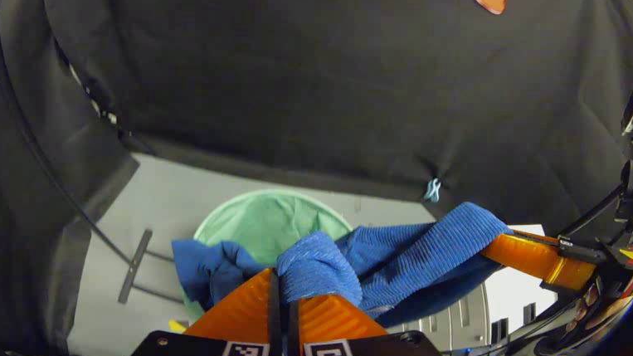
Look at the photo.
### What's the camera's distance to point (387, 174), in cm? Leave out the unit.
118.6

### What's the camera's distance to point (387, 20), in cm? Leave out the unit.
56.5

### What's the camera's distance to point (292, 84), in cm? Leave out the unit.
72.7

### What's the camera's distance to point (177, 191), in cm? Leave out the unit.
90.4

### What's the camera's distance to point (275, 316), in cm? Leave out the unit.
9.7

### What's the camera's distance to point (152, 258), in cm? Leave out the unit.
71.7

